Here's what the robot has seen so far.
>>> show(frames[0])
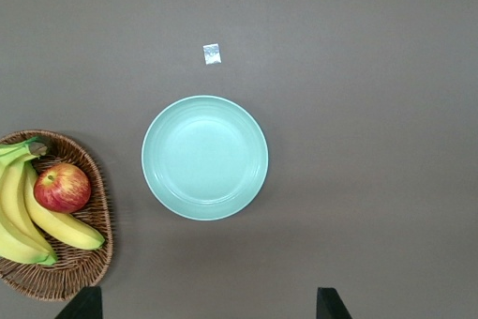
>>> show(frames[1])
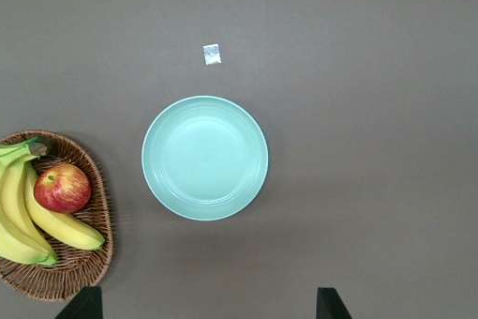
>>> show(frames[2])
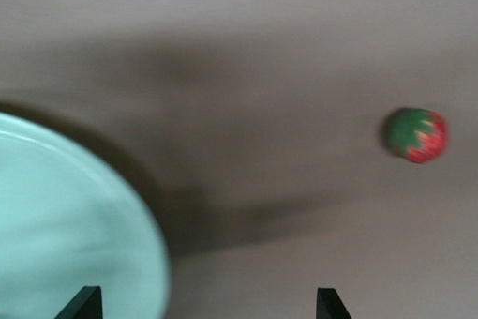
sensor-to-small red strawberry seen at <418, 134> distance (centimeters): 21.3
